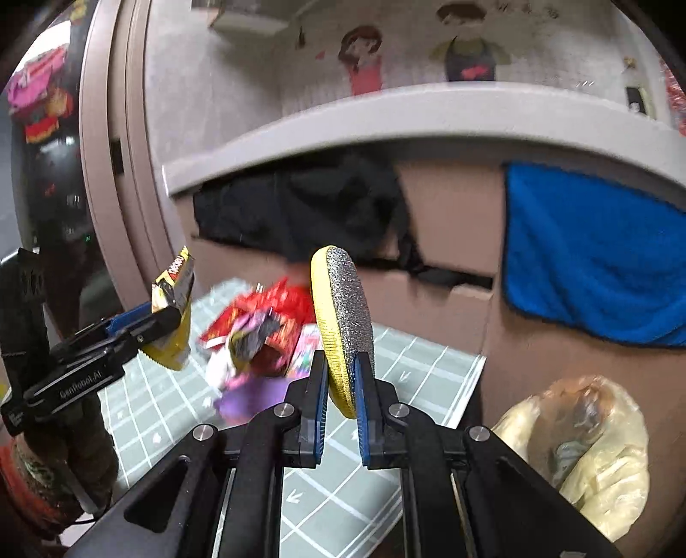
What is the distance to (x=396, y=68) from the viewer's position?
652 millimetres

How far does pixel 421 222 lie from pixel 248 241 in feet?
1.224

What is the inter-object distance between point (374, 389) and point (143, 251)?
99.5cm

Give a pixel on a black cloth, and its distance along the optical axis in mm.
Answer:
[309,202], 395 mm

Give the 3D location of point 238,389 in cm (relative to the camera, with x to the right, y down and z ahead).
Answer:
(-13.0, 12.4, 29.8)

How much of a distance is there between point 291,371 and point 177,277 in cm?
19.7

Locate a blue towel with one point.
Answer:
[592,258]

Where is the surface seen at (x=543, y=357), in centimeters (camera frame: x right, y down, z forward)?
(26.6, 8.8, 26.5)

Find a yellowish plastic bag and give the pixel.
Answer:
(592, 455)

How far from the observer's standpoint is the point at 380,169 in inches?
11.52

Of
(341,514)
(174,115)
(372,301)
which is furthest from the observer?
(174,115)

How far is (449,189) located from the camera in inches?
10.49

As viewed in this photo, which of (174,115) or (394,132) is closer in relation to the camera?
(394,132)

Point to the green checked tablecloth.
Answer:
(343, 494)

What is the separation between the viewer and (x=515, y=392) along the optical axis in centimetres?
30.9

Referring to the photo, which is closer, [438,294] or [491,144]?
[491,144]

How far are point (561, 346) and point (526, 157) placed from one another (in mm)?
231

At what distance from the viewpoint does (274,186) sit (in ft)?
1.354

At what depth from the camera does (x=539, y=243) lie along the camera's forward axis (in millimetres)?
214

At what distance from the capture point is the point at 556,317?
0.230 m

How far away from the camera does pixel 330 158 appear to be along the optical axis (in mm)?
336
